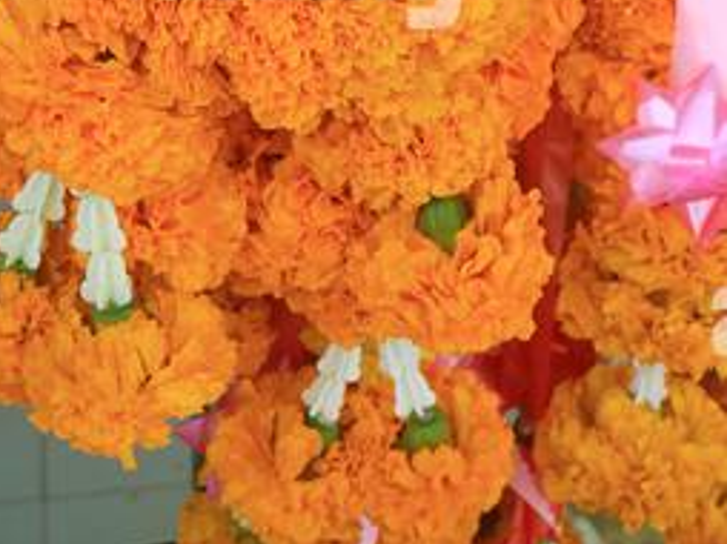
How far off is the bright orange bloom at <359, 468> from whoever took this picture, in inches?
That's 41.7 inches.
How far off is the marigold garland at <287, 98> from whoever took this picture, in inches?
That's 37.9 inches.
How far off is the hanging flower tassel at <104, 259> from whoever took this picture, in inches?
That's 39.8 inches.
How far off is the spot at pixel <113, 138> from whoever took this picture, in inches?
That's 38.2 inches.
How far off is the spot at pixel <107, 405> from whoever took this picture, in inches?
That's 39.1 inches.
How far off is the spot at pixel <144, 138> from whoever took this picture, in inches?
That's 38.3 inches.
